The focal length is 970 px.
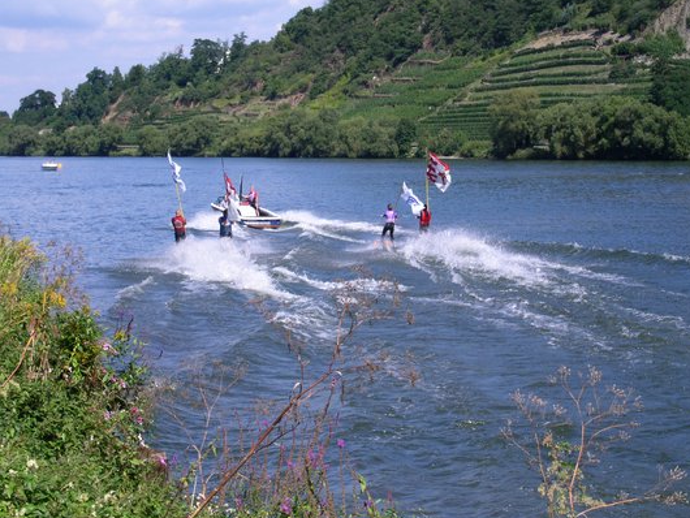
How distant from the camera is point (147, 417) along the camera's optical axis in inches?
480

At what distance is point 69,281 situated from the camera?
1605 centimetres

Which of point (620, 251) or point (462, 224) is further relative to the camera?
point (462, 224)

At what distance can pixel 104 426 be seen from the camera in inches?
389

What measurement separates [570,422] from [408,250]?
21909mm

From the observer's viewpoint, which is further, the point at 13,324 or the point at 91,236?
the point at 91,236

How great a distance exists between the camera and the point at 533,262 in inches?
1263

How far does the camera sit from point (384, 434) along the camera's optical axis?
45.9ft

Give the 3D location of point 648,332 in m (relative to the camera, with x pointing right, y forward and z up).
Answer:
(6.52, 20.71, -1.58)

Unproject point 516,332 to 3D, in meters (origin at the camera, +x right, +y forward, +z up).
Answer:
(3.73, 21.08, -1.60)

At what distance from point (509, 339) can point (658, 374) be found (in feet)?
12.3

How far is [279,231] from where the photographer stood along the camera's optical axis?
45.2 m

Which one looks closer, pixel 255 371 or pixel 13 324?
pixel 13 324

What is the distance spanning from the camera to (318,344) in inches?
788

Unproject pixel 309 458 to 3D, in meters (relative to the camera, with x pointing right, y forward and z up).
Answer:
(-0.30, 8.23, -1.70)

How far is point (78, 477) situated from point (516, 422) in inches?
320

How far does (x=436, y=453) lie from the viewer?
13.3m

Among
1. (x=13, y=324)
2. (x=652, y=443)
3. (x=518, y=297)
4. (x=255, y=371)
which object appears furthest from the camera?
(x=518, y=297)

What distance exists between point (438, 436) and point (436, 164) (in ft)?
78.7

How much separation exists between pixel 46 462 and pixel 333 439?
18.6 feet

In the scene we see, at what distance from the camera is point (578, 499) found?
822cm

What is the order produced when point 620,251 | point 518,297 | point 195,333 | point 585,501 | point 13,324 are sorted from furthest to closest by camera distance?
point 620,251
point 518,297
point 195,333
point 13,324
point 585,501

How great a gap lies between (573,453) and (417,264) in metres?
19.7
